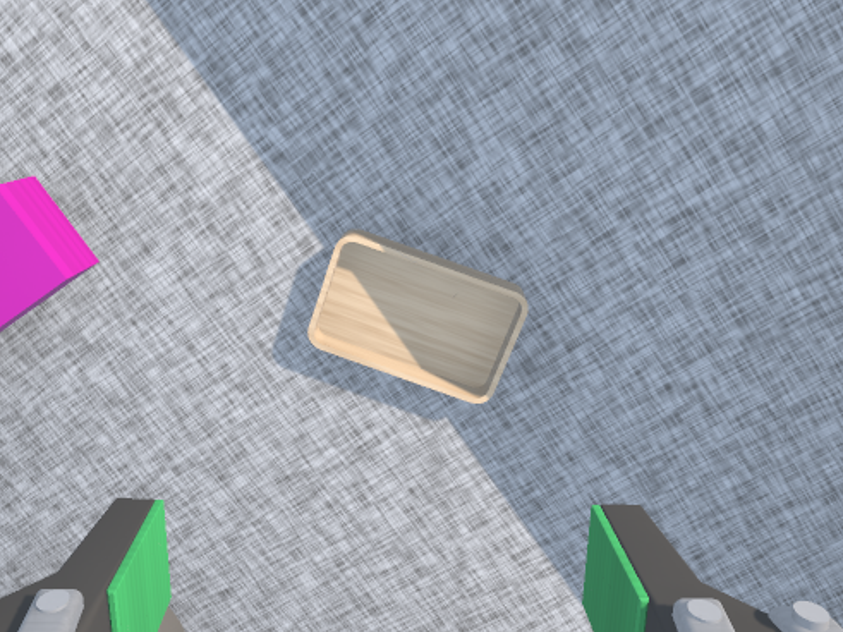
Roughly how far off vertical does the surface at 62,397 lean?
roughly 90°
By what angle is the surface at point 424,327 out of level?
roughly 0°
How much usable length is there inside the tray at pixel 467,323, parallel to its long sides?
roughly 73 mm
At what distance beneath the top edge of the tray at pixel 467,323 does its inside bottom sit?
roughly 10 mm
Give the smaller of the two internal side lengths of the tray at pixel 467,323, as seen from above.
roughly 44 mm
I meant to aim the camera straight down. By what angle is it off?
roughly 19°
